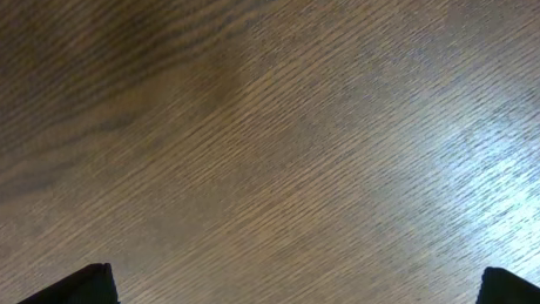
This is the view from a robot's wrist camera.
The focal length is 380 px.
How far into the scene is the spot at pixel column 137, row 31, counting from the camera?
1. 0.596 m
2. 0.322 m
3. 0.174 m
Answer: 3. 0.174 m
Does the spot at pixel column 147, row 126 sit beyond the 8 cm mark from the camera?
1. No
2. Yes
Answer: 2. Yes
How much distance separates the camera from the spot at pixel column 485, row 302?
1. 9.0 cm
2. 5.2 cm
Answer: 1. 9.0 cm
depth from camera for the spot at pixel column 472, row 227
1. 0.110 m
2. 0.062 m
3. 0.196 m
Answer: 3. 0.196 m
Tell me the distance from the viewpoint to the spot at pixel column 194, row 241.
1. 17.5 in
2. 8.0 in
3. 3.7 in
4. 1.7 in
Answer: 2. 8.0 in
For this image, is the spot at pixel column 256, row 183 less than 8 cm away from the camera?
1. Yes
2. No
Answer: 2. No
